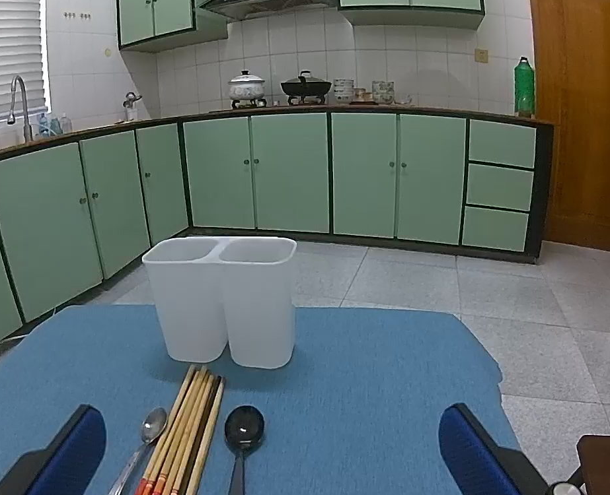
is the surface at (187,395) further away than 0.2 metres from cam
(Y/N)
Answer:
Y.
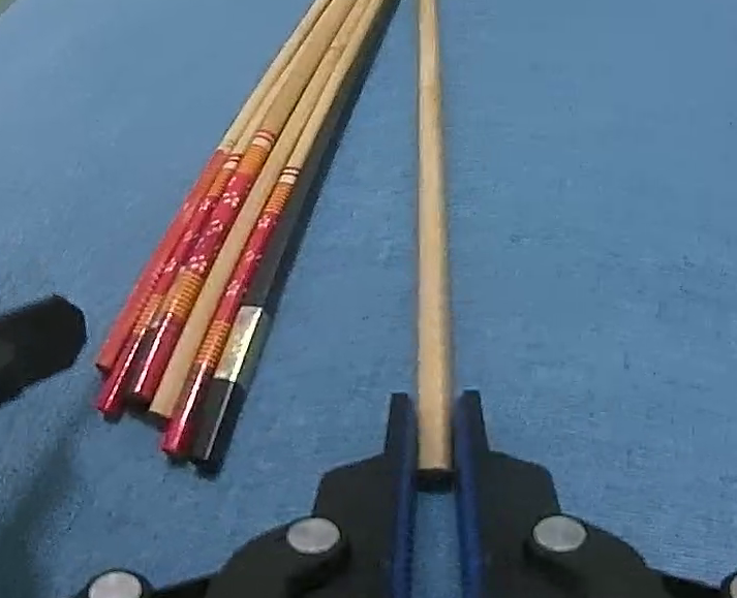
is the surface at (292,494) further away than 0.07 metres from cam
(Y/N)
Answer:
Y.
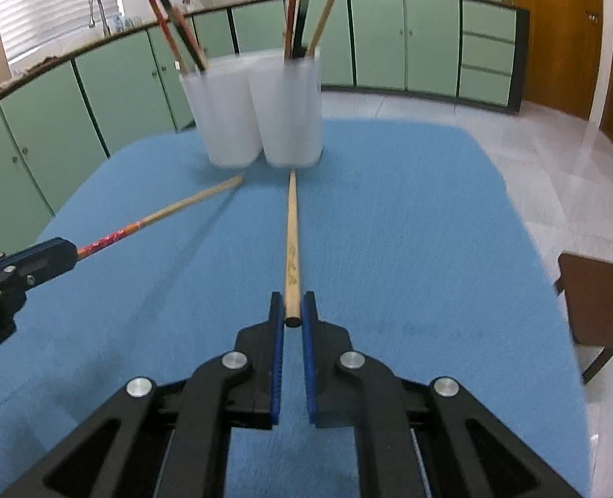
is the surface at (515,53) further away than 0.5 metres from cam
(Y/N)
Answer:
Y.
